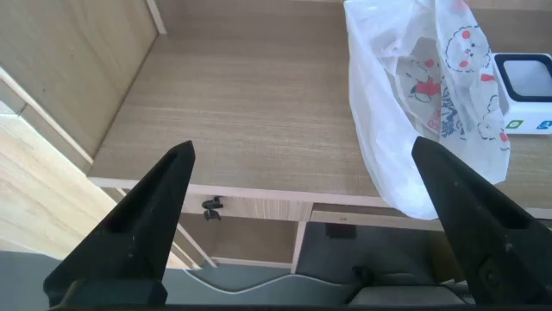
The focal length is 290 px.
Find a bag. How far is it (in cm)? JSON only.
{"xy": [423, 95], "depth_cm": 48.4}
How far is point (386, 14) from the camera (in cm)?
47.5
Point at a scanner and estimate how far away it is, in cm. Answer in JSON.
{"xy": [528, 86], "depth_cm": 41.5}
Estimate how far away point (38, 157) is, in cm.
38.3
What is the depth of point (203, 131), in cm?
44.0
